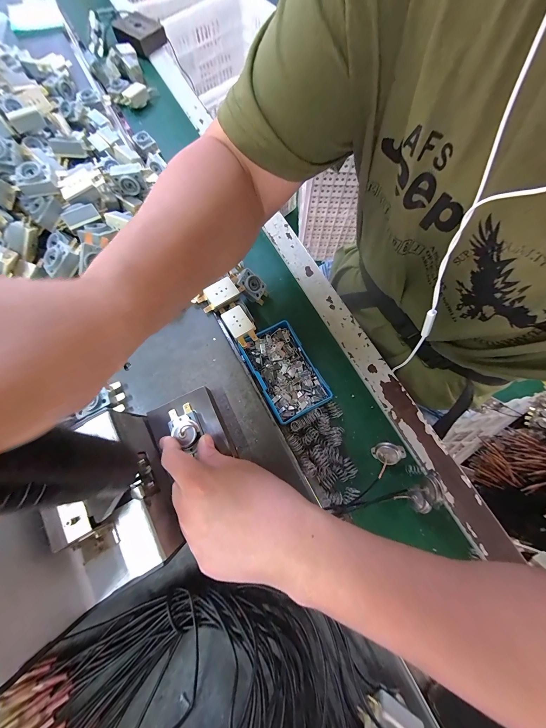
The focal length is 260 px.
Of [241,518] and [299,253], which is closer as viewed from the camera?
[241,518]

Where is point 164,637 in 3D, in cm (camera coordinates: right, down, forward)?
(-9.1, 23.1, 22.3)

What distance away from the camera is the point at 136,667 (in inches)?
8.73

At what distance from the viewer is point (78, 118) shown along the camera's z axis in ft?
1.300

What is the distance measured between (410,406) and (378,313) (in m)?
0.129

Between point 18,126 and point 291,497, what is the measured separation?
0.561 metres

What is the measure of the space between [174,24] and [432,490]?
134.0 centimetres

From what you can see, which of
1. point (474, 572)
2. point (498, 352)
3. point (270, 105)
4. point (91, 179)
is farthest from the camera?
point (91, 179)

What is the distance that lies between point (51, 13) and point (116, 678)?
1.036 metres

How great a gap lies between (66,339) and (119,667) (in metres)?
0.306

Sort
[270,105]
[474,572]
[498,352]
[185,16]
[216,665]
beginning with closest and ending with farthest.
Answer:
[474,572] → [270,105] → [498,352] → [216,665] → [185,16]

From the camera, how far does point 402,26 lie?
155 millimetres

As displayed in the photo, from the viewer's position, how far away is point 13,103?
0.359 meters

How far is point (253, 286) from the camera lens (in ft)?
1.156

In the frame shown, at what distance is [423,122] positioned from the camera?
175 mm

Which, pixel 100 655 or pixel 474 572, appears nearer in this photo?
pixel 474 572

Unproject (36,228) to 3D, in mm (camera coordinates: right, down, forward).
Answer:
(-283, -162, 316)

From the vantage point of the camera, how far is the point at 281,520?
168 millimetres

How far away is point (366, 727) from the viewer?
20.6 cm

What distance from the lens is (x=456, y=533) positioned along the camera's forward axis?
287 millimetres

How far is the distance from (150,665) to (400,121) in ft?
1.571

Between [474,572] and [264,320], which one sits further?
[264,320]

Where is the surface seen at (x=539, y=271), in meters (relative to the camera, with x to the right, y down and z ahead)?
(0.172, -0.060, 0.171)
